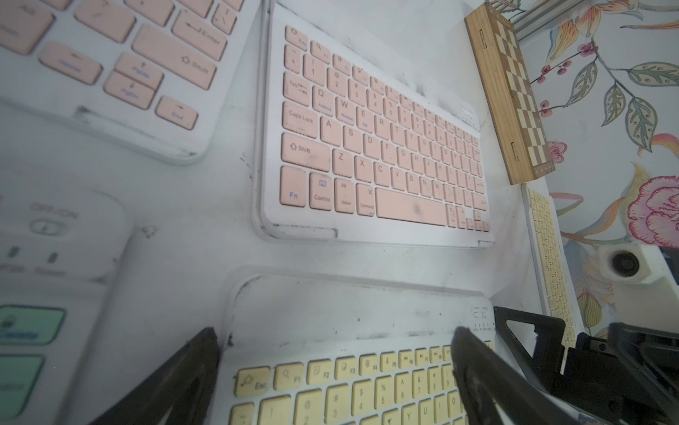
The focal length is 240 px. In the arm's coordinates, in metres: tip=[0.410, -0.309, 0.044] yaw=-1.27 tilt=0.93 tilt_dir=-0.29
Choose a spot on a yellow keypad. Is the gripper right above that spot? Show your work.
Yellow keypad: at (251, 378)
Where the gripper would land: (308, 331)
Error right in the picture ~ -0.026 m
Error up in the picture ~ -0.014 m
Picture right, in the arm's axes = (cos(yaw), sin(yaw)) = (cos(-1.27), sin(-1.27)) = (0.296, -0.955)
Picture up, in the arm's axes = (-sin(yaw), cos(yaw)) = (0.955, 0.296)
Move = error right * picture right + error up * picture up = -0.026 * (0.296, -0.955) + (-0.014) * (0.955, 0.296) = (-0.021, 0.021) m
New position = tip + move = (0.410, -0.309) + (-0.021, 0.021) = (0.389, -0.288) m
Distance to move = sqrt((-0.021)**2 + 0.021**2) = 0.030 m
Lined up (within 0.02 m)? 0.030 >= 0.02, so no
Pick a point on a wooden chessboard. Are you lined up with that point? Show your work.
Wooden chessboard: at (529, 163)
Where the gripper would land: (308, 331)
Error right in the picture ~ 0.318 m
Error up in the picture ~ 0.159 m
Picture right, in the arm's axes = (cos(yaw), sin(yaw)) = (cos(-1.27), sin(-1.27)) = (0.296, -0.955)
Picture up, in the arm's axes = (-sin(yaw), cos(yaw)) = (0.955, 0.296)
Move = error right * picture right + error up * picture up = 0.318 * (0.296, -0.955) + 0.159 * (0.955, 0.296) = (0.246, -0.257) m
New position = tip + move = (0.410, -0.309) + (0.246, -0.257) = (0.656, -0.566) m
Distance to move = sqrt(0.246**2 + (-0.257)**2) = 0.356 m
Lined up (within 0.02 m)? 0.356 >= 0.02, so no
